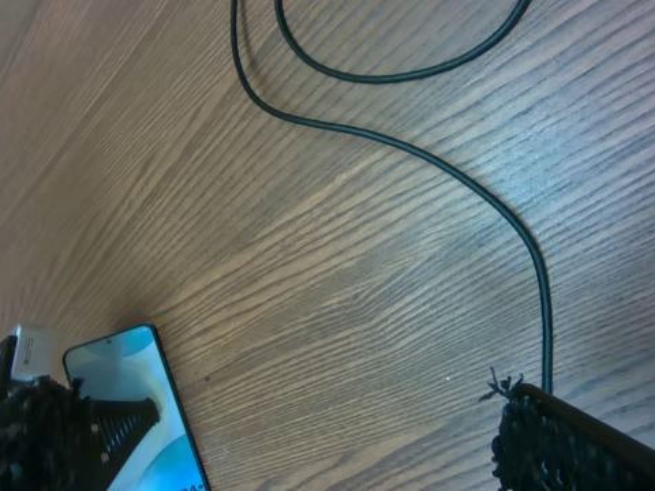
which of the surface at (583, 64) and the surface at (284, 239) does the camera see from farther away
the surface at (284, 239)

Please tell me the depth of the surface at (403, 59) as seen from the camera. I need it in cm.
26.9 cm

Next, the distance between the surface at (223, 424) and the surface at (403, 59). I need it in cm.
29.9 cm

